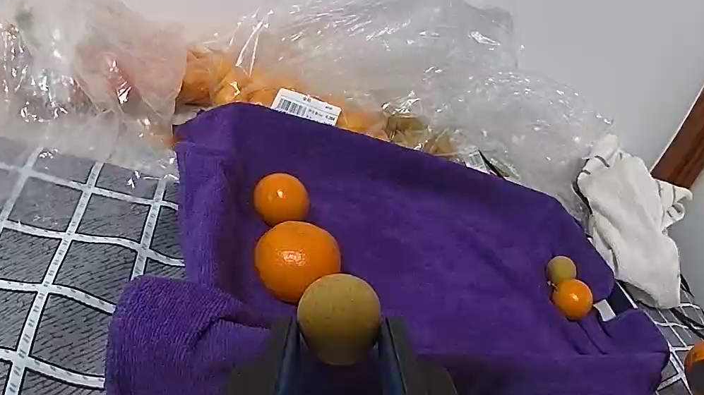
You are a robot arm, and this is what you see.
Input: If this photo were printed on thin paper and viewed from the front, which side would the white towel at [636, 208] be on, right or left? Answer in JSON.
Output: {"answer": "right"}
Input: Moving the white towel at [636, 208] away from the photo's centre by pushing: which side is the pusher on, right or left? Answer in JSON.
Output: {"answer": "left"}
